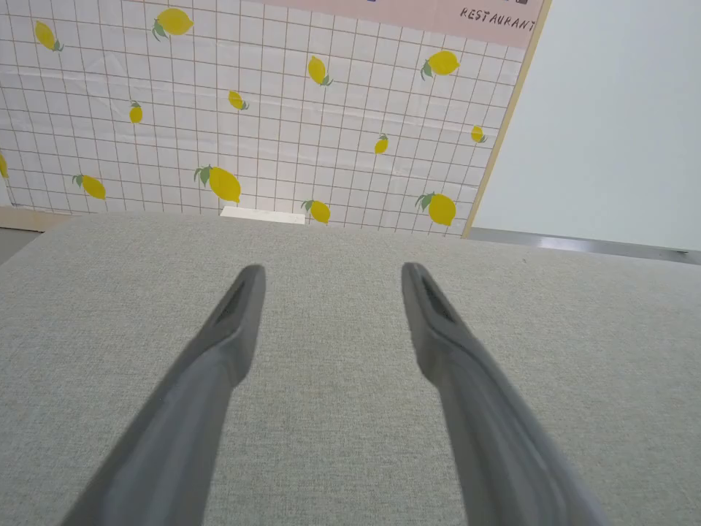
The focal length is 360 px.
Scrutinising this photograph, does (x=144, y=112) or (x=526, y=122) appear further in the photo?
(x=526, y=122)

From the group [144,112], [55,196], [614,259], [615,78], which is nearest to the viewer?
[614,259]

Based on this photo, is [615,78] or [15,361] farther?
[615,78]

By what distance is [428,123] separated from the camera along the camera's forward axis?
0.885 metres

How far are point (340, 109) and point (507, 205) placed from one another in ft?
2.306

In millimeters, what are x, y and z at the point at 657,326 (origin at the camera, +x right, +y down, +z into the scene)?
(308, 64, 375)

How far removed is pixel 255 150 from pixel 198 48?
0.253 meters

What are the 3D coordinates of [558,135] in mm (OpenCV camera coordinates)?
(641, -394, 1126)

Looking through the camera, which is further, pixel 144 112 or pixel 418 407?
pixel 144 112

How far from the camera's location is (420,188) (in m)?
0.977

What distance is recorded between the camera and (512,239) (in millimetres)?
1309

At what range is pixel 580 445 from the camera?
9.49 inches

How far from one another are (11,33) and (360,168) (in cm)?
84.7

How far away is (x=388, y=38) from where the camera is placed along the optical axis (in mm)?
774

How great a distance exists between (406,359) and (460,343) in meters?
0.197

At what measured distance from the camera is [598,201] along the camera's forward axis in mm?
1272

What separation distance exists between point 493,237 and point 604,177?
397mm

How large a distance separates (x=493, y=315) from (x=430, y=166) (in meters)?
0.681

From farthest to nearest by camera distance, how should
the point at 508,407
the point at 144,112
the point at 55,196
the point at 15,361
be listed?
the point at 55,196 → the point at 144,112 → the point at 15,361 → the point at 508,407

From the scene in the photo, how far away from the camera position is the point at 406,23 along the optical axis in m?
0.762

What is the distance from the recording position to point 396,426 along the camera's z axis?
229mm

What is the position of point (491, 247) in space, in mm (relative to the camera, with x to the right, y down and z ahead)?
(186, -22, 489)

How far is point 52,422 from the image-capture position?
190mm
